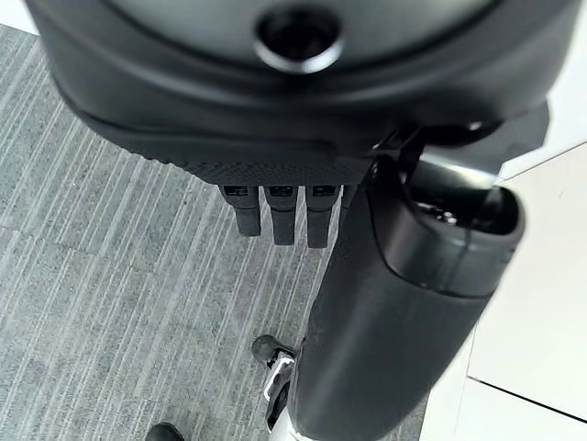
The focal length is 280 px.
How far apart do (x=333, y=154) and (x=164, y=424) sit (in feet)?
2.233

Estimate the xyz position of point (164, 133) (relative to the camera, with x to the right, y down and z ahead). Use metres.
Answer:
(-0.029, -0.020, 0.057)

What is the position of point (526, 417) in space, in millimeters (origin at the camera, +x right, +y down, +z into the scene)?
(316, 268, 393)

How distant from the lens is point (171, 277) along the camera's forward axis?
1.893 ft

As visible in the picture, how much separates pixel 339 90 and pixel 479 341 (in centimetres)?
61.8

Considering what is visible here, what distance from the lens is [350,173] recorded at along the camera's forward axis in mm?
83

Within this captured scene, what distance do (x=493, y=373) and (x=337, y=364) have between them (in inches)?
21.26

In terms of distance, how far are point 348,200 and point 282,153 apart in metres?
0.072

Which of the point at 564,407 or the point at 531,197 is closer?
the point at 564,407

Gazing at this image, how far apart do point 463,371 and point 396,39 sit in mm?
647

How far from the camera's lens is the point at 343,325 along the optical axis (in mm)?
72

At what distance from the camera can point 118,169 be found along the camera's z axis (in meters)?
0.590

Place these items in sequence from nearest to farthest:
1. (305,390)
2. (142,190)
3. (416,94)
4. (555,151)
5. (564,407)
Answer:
1. (416,94)
2. (305,390)
3. (564,407)
4. (555,151)
5. (142,190)

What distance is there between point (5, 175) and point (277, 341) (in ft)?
2.135

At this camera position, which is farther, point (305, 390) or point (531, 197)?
point (531, 197)

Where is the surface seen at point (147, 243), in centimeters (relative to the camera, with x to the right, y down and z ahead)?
(-33.3, 2.5, 57.9)

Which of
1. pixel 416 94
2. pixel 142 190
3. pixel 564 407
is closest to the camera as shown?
pixel 416 94

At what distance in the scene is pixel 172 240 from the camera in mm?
587

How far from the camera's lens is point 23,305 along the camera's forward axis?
1.750 ft

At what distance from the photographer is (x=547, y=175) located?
1.631 feet

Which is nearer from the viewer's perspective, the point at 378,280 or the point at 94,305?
the point at 378,280

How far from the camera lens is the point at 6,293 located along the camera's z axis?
20.90 inches

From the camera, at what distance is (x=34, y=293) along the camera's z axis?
0.539m
